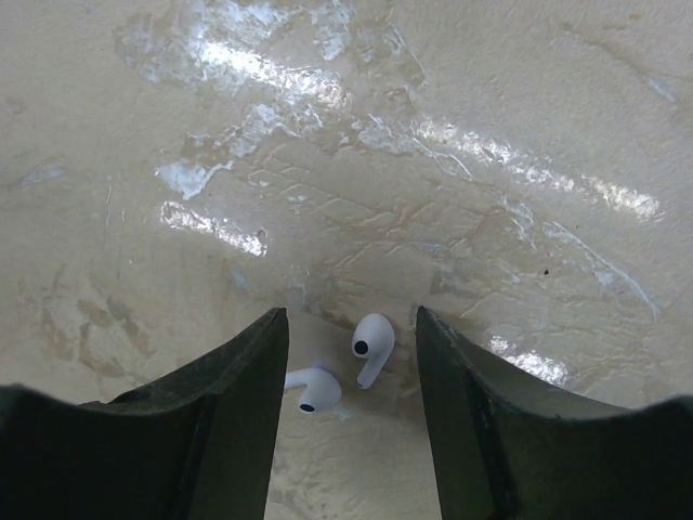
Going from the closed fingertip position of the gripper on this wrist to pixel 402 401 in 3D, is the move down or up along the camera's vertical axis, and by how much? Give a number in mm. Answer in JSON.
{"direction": "down", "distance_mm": 37}

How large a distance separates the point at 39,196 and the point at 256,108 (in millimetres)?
110

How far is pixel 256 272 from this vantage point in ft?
0.577

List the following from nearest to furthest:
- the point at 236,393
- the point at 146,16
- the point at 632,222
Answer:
the point at 236,393 → the point at 632,222 → the point at 146,16

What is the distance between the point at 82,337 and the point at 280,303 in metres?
0.100

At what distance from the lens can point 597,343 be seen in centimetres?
15.5

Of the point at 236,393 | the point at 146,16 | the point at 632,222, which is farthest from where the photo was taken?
the point at 146,16

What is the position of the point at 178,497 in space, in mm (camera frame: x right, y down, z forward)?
(-27, 35, 65)

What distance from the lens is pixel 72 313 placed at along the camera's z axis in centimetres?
19.5

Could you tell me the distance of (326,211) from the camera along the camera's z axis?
0.167 metres

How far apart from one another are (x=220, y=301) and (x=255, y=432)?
90mm

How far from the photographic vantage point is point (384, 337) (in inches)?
6.57

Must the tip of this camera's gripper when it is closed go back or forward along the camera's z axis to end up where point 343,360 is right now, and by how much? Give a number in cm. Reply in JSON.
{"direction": "forward", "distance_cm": 2.5}

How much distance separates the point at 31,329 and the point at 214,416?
0.597 ft

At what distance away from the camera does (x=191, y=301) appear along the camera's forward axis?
0.601ft

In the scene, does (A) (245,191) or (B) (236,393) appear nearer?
(B) (236,393)

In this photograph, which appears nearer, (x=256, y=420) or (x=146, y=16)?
(x=256, y=420)

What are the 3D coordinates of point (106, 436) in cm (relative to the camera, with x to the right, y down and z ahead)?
(-2.7, 1.9, 4.6)

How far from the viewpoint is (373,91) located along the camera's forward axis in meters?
0.157

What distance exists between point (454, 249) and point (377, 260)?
0.029m

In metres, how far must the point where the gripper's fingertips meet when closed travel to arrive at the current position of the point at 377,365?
0.032

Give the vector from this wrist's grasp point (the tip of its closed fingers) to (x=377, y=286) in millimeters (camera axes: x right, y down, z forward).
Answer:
(10, -10, 18)

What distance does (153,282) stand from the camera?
0.185 metres

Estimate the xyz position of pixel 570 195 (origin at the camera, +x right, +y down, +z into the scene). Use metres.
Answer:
(0.076, -0.025, 0.150)

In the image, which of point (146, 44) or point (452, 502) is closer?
point (452, 502)

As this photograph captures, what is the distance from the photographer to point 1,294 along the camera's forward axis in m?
0.201

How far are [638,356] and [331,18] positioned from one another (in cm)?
16.7
